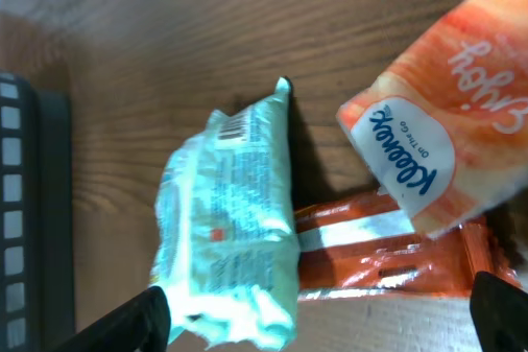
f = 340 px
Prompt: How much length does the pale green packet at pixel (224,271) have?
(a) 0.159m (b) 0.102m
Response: b

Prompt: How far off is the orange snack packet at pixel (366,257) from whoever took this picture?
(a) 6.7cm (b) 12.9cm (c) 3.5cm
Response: b

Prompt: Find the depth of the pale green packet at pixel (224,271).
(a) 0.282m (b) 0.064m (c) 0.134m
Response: c

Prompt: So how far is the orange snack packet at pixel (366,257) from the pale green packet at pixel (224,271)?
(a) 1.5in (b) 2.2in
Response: b

